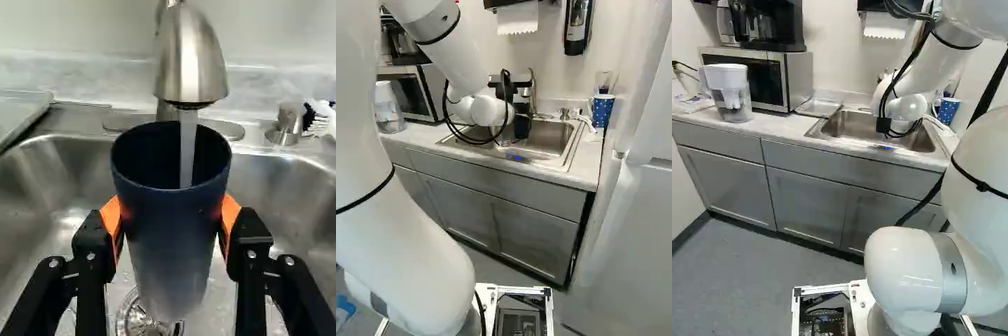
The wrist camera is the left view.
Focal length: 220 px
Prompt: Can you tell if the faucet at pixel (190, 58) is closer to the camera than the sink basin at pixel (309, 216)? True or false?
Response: true

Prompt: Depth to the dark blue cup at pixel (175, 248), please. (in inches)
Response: I'd estimate 5.2 in.

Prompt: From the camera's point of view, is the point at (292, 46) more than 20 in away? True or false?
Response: false

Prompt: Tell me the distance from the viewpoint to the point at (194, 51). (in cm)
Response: 13.5 cm.

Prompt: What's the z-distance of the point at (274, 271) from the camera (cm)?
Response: About 12.0 cm.

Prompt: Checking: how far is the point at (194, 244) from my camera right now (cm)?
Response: That's 13.4 cm.

